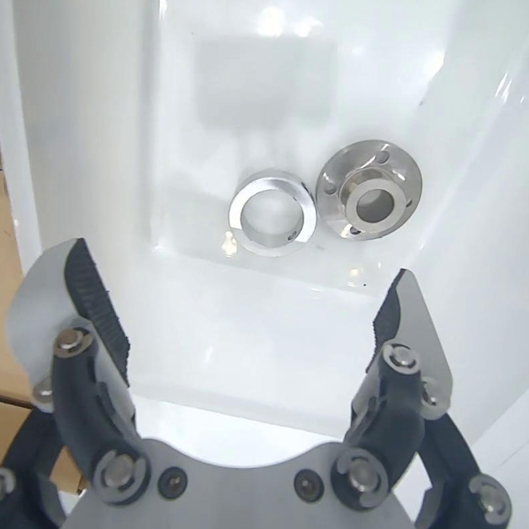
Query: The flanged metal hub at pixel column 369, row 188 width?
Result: About 5.3cm
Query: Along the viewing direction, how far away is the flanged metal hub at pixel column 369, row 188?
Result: About 15.6cm
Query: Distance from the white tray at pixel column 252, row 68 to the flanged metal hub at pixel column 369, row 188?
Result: About 8.3cm
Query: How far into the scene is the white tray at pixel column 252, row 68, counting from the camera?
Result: About 15.6cm
